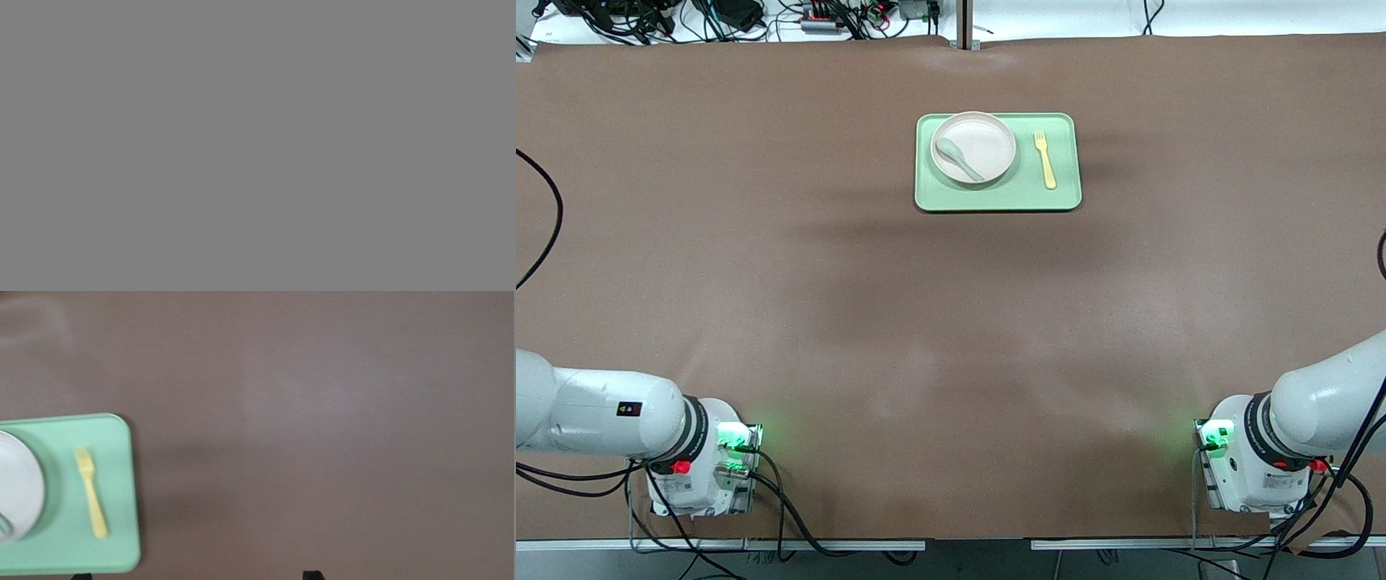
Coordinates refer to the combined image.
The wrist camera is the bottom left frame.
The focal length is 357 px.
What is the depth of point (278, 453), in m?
0.568
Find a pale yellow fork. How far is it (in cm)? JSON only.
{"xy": [91, 492], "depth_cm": 59.5}
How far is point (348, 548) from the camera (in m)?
0.569
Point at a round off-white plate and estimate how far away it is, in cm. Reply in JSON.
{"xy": [13, 473], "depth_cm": 60.4}
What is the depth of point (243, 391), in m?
0.566
